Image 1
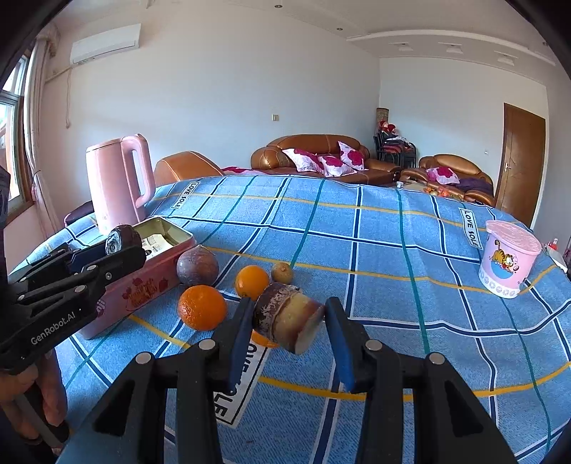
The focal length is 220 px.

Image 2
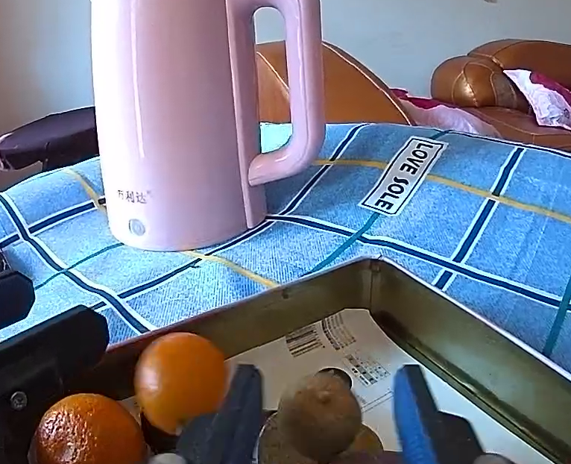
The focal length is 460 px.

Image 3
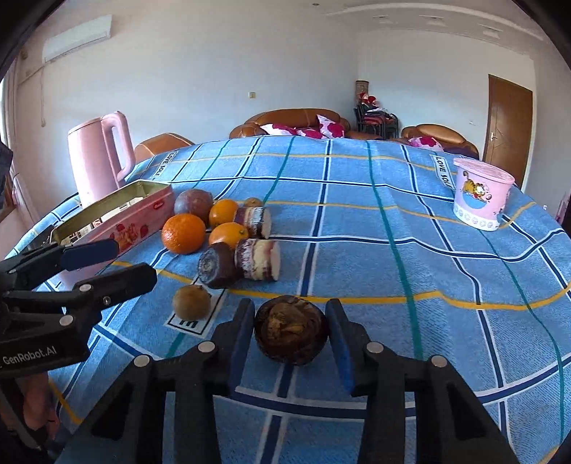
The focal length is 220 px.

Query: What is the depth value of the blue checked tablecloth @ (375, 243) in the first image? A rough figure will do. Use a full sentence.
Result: The camera's distance to the blue checked tablecloth @ (375, 243) in the first image comes out to 314 millimeters.
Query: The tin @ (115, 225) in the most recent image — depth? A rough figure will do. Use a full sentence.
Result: The camera's distance to the tin @ (115, 225) in the most recent image comes out to 209 millimeters.
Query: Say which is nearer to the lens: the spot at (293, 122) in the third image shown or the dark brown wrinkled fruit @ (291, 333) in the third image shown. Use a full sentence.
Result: Of the dark brown wrinkled fruit @ (291, 333) in the third image shown and the spot at (293, 122) in the third image shown, the one nearer the lens is the dark brown wrinkled fruit @ (291, 333) in the third image shown.
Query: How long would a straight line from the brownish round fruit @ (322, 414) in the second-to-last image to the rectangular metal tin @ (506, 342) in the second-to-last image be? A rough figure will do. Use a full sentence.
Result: The real-world distance between the brownish round fruit @ (322, 414) in the second-to-last image and the rectangular metal tin @ (506, 342) in the second-to-last image is approximately 102 millimeters.
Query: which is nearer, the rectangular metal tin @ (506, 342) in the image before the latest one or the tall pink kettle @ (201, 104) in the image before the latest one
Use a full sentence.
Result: Between the rectangular metal tin @ (506, 342) in the image before the latest one and the tall pink kettle @ (201, 104) in the image before the latest one, the one more in the foreground is the rectangular metal tin.
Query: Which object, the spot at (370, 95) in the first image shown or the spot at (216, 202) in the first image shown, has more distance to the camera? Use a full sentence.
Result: Between the spot at (216, 202) in the first image shown and the spot at (370, 95) in the first image shown, the one that lies farther from the camera is the spot at (370, 95) in the first image shown.
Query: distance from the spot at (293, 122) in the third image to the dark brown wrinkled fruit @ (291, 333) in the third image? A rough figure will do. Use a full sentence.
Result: The estimated distance from the dark brown wrinkled fruit @ (291, 333) in the third image to the spot at (293, 122) in the third image is 2958 millimeters.
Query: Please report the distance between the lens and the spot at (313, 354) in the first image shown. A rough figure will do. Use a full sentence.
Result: The camera's distance to the spot at (313, 354) in the first image shown comes out to 168 millimeters.
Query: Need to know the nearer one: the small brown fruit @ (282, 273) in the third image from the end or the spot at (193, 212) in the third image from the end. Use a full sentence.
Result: In the comparison between the small brown fruit @ (282, 273) in the third image from the end and the spot at (193, 212) in the third image from the end, the closer to the camera is the small brown fruit @ (282, 273) in the third image from the end.
